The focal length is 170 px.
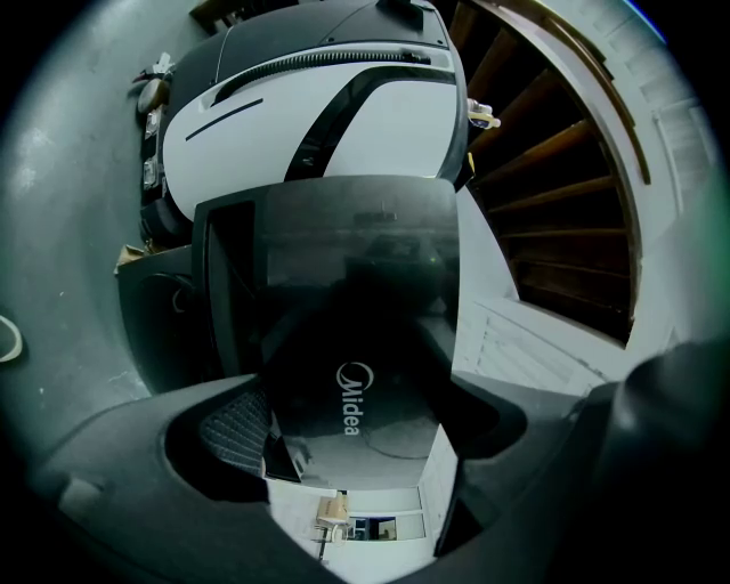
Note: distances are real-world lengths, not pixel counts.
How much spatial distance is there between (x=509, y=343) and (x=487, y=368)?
0.69 m

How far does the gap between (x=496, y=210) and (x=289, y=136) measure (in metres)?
1.75

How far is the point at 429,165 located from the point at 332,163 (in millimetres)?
217

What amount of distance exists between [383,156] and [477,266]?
1.72 meters

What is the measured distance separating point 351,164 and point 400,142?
0.12 m

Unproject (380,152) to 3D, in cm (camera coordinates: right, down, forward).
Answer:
(3.8, -29.3, 30.9)

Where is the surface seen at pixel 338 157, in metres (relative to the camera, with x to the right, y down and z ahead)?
(-0.050, -0.277, 0.308)

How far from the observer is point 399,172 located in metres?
0.34

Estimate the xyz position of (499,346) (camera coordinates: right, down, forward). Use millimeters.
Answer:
(1991, 818, 2073)

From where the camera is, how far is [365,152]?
12.04 inches

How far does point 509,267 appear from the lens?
1.52m

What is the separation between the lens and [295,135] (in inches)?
9.87

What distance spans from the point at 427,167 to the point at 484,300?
6.210ft

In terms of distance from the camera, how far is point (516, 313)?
5.009 feet

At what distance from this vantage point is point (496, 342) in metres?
2.13

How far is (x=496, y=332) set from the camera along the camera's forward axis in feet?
7.05

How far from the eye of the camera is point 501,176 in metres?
1.03

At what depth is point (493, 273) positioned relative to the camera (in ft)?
5.25
